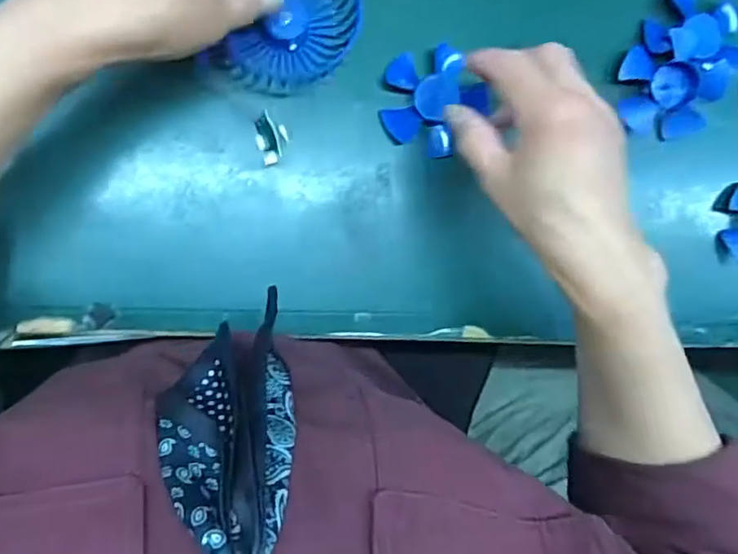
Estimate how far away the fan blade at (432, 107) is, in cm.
39.1
